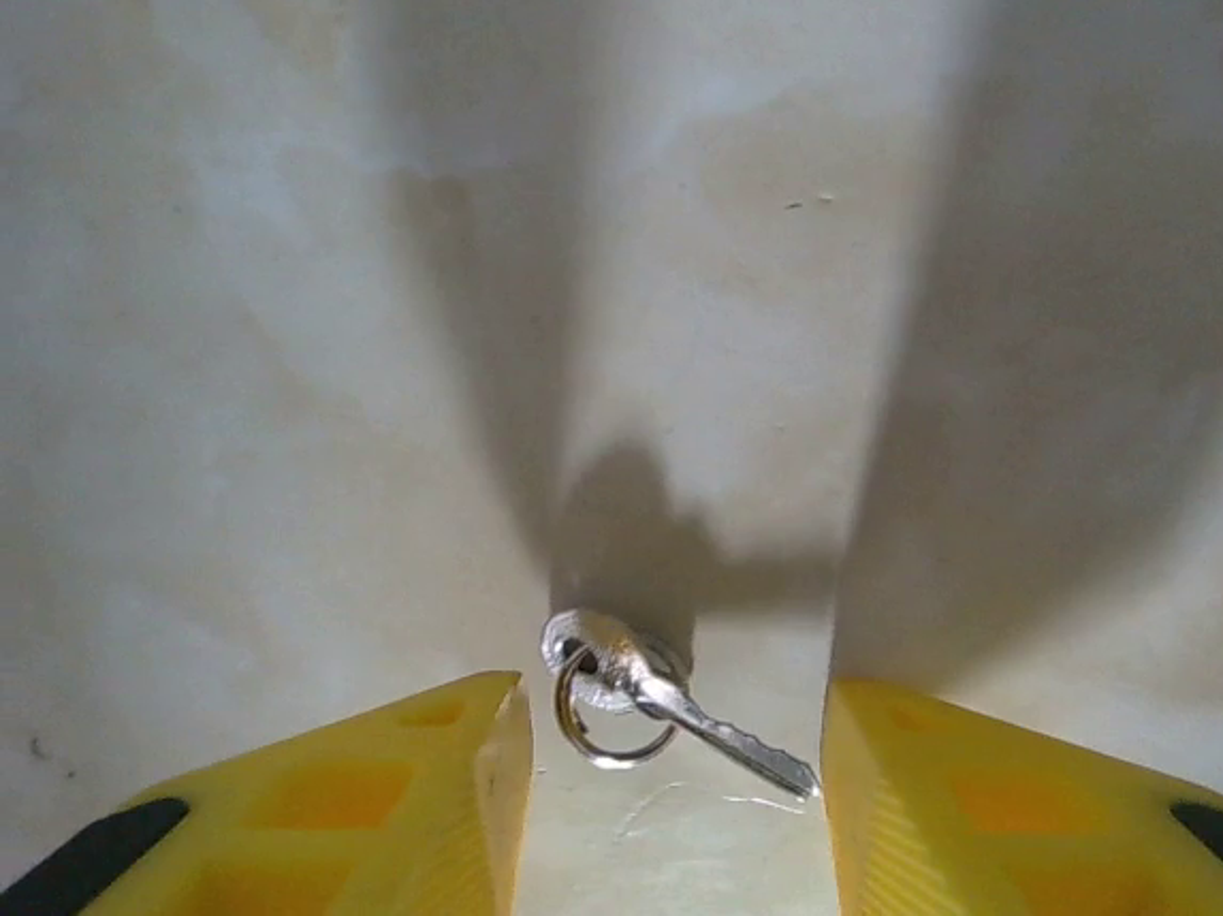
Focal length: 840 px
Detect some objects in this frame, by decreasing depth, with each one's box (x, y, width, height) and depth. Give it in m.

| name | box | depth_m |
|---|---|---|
| metal key ring | [555, 645, 124, 126] | 0.097 |
| silver key | [557, 611, 263, 188] | 0.092 |

